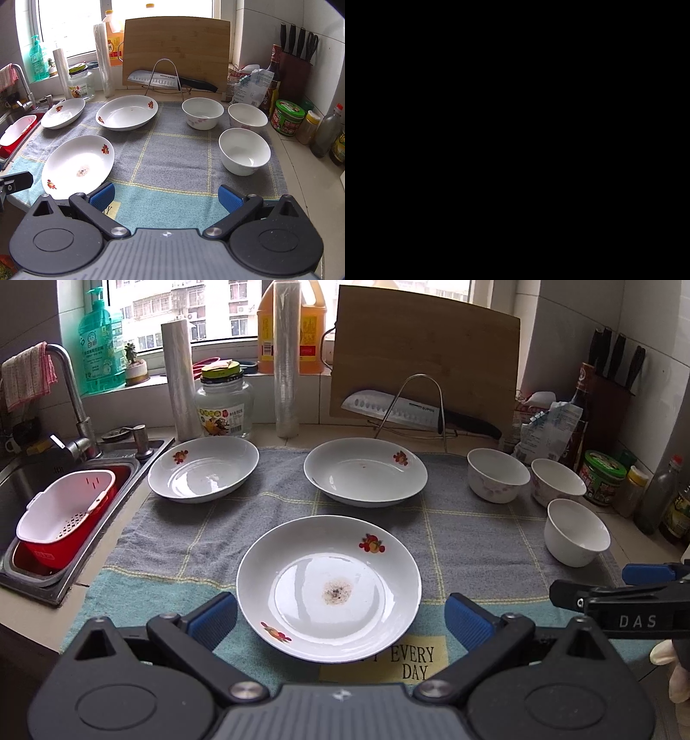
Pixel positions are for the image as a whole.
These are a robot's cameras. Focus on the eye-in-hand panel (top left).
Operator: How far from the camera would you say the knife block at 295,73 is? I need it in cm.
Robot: around 35.5cm
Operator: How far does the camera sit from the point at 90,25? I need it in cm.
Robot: around 55.4cm
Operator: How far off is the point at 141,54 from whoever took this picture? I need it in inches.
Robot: around 18.4in
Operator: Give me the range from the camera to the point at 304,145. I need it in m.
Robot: around 0.361m
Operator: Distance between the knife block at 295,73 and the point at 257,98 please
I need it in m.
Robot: around 0.179m
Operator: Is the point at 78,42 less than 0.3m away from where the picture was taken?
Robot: no
